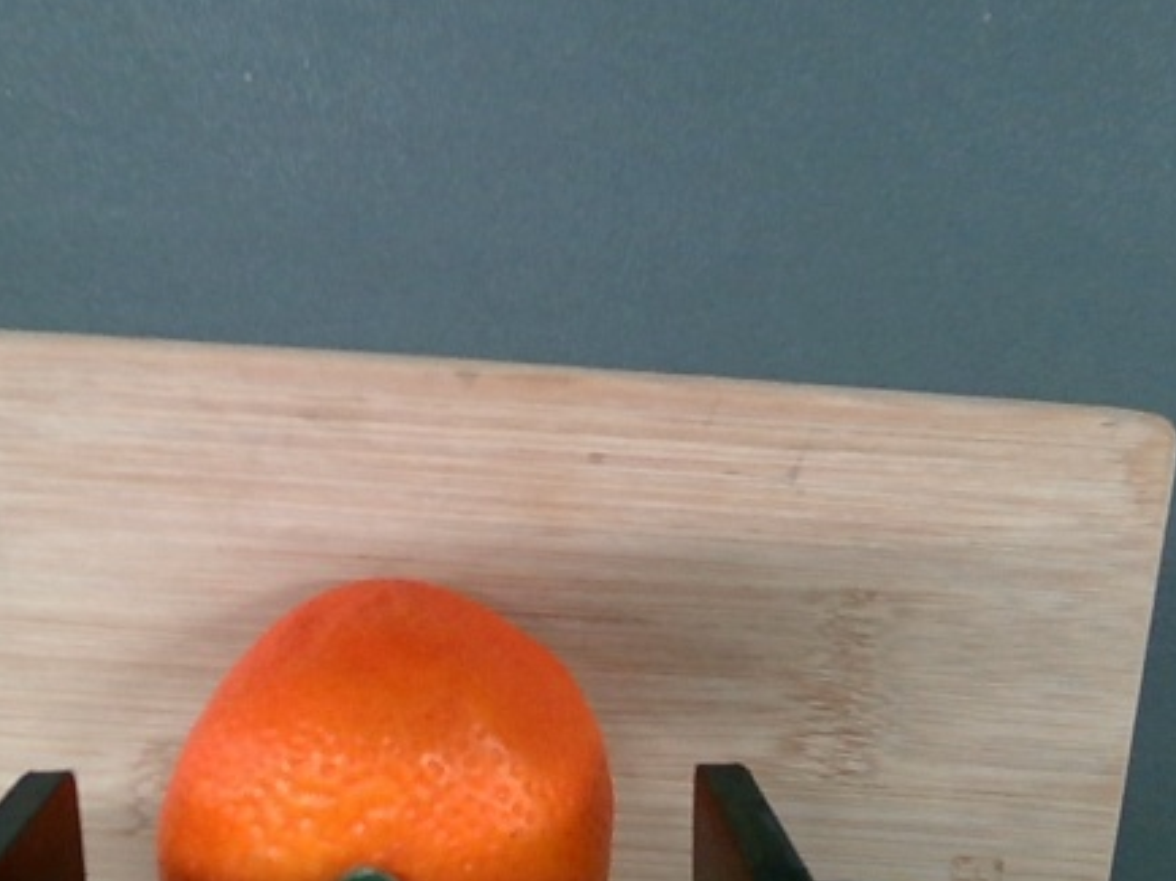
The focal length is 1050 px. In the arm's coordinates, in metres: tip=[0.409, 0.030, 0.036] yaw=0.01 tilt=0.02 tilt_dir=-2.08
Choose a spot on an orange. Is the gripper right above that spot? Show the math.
Orange: at (386, 833)
Going straight down, the gripper lands at: (392, 837)
Error right in the image ≈ 0.002 m
Error up in the image ≈ 0.015 m
Image right, in the arm's axes = (cos(yaw), sin(yaw)) = (cos(0.01), sin(0.01)) = (1.000, 0.010)
Image up, in the arm's axes = (-sin(yaw), cos(yaw)) = (-0.010, 1.000)
Move = error right × image right + error up × image up = 0.002 × (1.000, 0.010) + 0.015 × (-0.010, 1.000) = (0.002, 0.015) m
Goal = tip + move = (0.409, 0.030) + (0.002, 0.015) = (0.411, 0.045) m
Distance to move = √(0.002² + 0.015²) = 0.015 m
Lined up (within 0.02 m)? 0.015 < 0.02, so yes
